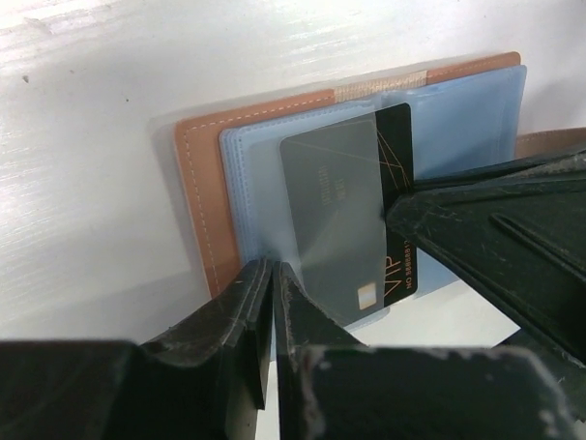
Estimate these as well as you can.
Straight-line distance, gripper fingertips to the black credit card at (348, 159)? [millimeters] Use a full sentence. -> The black credit card at (348, 159) is located 48mm from the end effector's fingertips.
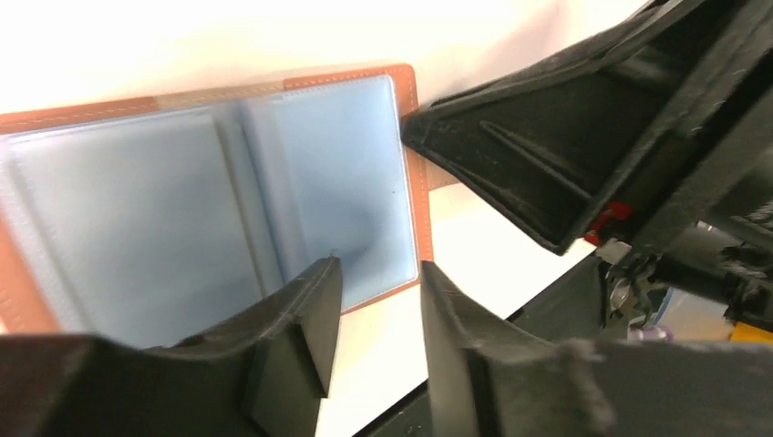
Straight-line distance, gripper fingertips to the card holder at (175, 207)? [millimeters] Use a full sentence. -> The card holder at (175, 207) is located 74mm from the end effector's fingertips.
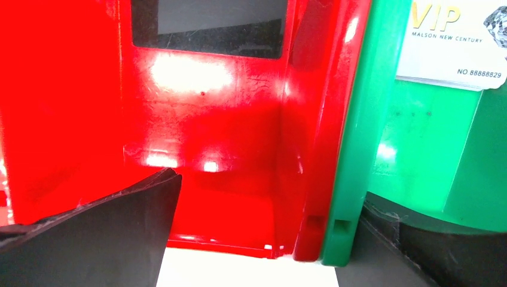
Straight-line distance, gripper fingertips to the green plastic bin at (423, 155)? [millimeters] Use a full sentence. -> The green plastic bin at (423, 155) is located 124mm from the end effector's fingertips.
